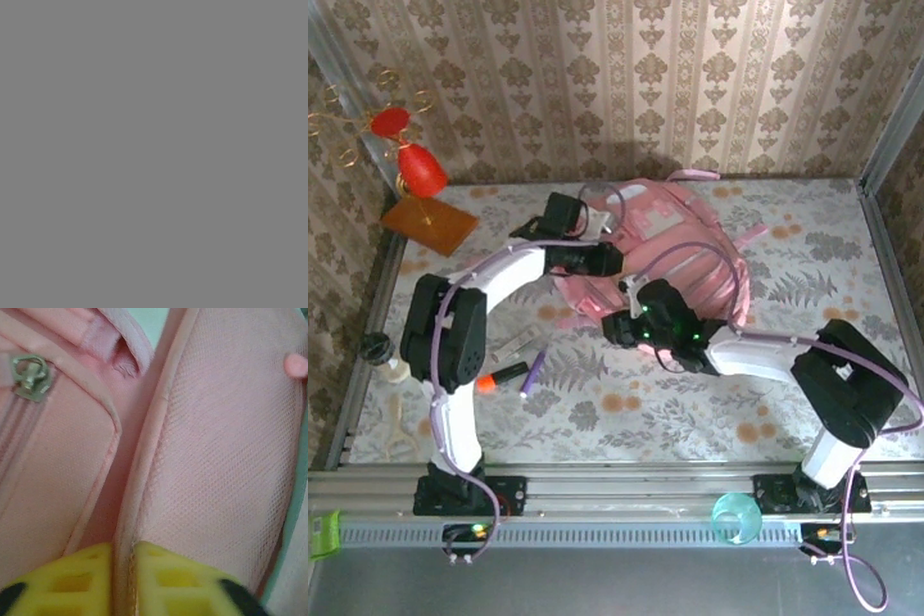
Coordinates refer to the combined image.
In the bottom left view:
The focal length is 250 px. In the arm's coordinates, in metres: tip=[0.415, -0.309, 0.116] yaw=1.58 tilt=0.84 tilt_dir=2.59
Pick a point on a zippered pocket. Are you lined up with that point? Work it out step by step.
Zippered pocket: at (40, 488)
Spot straight below the gripper: (122, 553)
Gap right in the image ≈ -0.030 m
Gap up in the image ≈ 0.023 m
Image right, in the arm's axes = (cos(yaw), sin(yaw)) = (cos(1.58), sin(1.58)) = (-0.009, 1.000)
Image up, in the arm's axes = (-sin(yaw), cos(yaw)) = (-1.000, -0.009)
Move = gap right × image right + gap up × image up = -0.030 × (-0.009, 1.000) + 0.023 × (-1.000, -0.009) = (-0.023, -0.030) m
Goal = tip + move = (0.415, -0.309) + (-0.023, -0.030) = (0.392, -0.339) m
Length of the move = √((-0.023)² + (-0.030)²) = 0.038 m
Lined up (within 0.02 m)? 0.038 ≥ 0.02, so no
